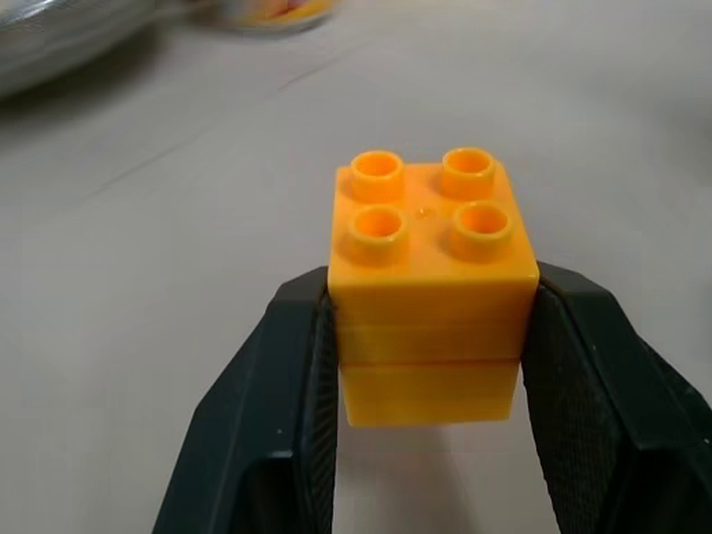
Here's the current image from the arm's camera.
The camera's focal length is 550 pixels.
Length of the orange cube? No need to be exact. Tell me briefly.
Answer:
51 mm.
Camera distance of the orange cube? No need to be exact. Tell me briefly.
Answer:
82 mm from the camera.
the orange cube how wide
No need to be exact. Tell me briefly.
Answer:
Maybe 31 mm.
